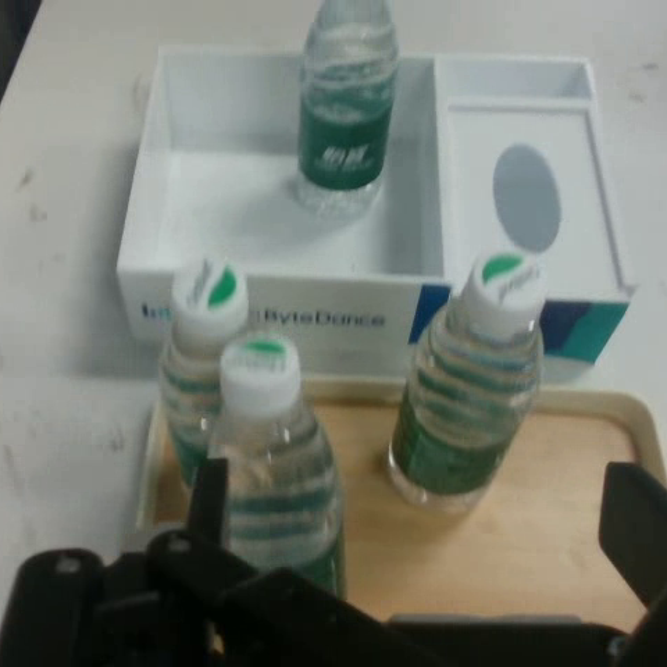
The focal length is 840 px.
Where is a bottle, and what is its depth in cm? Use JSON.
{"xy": [474, 378], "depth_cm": 38.7}
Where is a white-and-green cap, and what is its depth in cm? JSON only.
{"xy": [506, 291], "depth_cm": 36.5}
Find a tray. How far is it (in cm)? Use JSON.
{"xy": [524, 555], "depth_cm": 47.4}
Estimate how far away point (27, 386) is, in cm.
53.8
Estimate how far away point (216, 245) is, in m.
0.595
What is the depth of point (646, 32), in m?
0.710
